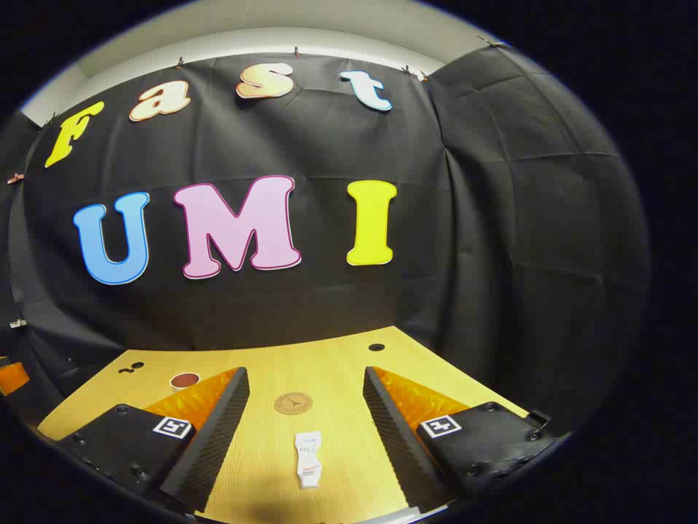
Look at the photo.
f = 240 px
camera range gap the surface at (398, 254) over the round brown coaster located at (292, 403) - 382 mm.
measured depth of the cup located at (185, 380) - 371 mm.
depth reading for the surface at (283, 277) - 701 mm.
closest to lens, the surface at (330, 407) or the surface at (480, 282) - The surface at (330, 407).
shallower of the surface at (470, 324) and the surface at (424, 304) - The surface at (470, 324).
